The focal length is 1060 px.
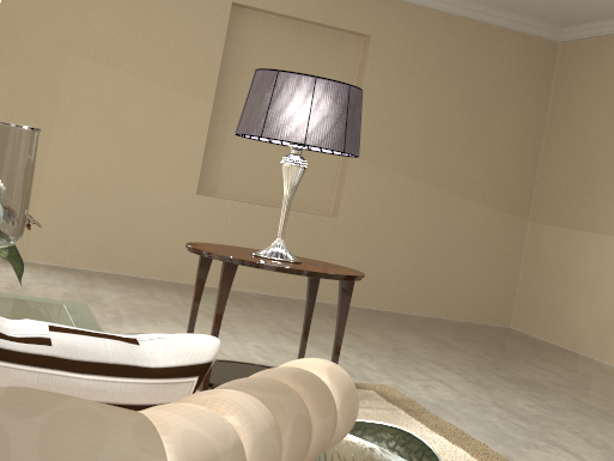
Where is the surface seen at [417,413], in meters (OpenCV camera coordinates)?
(0.42, 0.70, 4.09)

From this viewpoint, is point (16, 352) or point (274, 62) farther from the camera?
point (274, 62)

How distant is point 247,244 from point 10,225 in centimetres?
506

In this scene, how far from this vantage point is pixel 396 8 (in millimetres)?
7590

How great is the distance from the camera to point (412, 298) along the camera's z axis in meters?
7.84

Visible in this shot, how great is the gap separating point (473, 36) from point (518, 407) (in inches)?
151

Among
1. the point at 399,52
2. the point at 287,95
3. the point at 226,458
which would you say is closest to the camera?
the point at 226,458

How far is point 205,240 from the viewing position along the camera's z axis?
735 centimetres

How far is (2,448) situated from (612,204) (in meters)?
6.46

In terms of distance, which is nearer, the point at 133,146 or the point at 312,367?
the point at 312,367

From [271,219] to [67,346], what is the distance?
6283mm

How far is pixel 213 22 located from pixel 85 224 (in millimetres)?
1593

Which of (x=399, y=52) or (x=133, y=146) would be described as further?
(x=399, y=52)

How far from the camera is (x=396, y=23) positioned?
7.60 metres

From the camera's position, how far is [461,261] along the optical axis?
26.0 ft

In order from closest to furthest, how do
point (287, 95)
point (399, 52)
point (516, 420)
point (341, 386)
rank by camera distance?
1. point (341, 386)
2. point (287, 95)
3. point (516, 420)
4. point (399, 52)

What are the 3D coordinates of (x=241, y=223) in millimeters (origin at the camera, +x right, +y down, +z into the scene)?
(-449, -53, 7408)

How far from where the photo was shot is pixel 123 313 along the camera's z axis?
551 cm

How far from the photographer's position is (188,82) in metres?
7.21

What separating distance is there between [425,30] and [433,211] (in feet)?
4.39

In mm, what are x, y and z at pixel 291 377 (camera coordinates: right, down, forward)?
(-19, 189, 1393)

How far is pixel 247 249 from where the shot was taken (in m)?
4.22

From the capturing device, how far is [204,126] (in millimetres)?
7268
